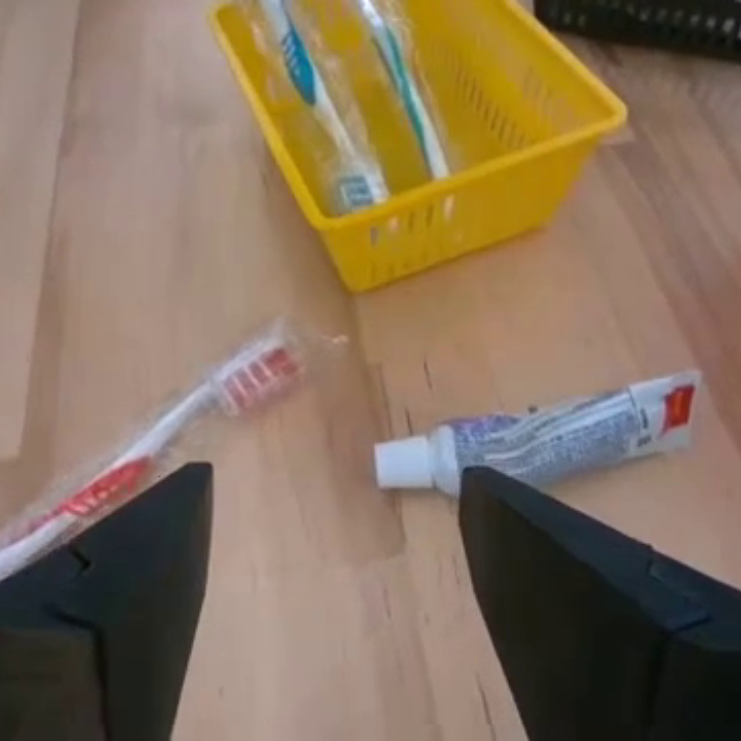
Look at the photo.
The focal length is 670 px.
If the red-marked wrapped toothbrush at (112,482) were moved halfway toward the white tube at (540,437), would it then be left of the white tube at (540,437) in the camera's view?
yes
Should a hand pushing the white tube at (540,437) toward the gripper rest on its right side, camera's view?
yes
